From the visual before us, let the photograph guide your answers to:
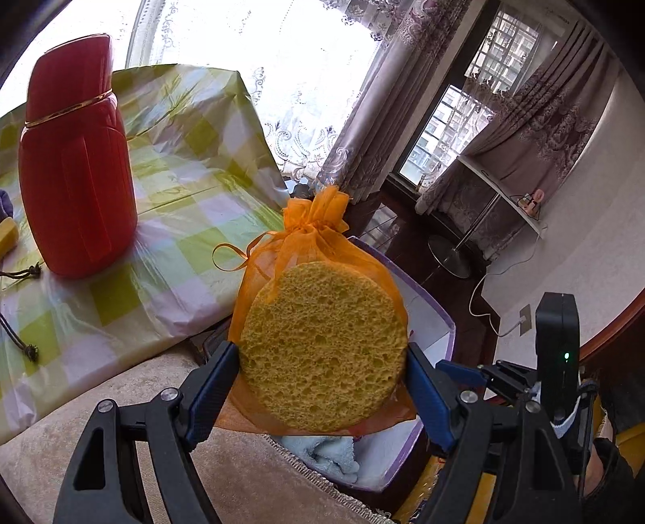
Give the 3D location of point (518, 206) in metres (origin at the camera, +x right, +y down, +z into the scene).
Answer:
(1.135, -0.406, 1.021)

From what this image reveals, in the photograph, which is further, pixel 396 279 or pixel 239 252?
pixel 396 279

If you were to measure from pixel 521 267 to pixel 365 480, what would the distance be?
1.51 metres

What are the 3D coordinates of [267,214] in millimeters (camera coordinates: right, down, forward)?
(-67, -84, 317)

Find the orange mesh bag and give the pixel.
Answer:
[306,242]

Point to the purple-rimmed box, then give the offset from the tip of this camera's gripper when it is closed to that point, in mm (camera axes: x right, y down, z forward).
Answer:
(446, 323), offset (215, 41, 242)

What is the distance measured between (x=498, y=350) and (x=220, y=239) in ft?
4.92

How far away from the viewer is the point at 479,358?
1153mm

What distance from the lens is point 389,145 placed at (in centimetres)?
118.9

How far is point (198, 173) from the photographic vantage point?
1.096 ft

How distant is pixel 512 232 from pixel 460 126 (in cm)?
88.6

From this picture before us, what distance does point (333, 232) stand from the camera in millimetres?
126

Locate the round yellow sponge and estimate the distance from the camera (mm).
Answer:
[325, 347], 94 mm

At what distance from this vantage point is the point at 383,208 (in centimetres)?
177.9

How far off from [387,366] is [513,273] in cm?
160.5

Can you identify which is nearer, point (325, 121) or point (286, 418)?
point (286, 418)

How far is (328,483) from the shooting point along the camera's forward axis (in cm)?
14.8

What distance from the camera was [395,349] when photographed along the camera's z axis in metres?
0.09

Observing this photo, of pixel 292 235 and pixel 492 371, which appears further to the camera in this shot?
pixel 492 371

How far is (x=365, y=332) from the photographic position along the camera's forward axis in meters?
0.09
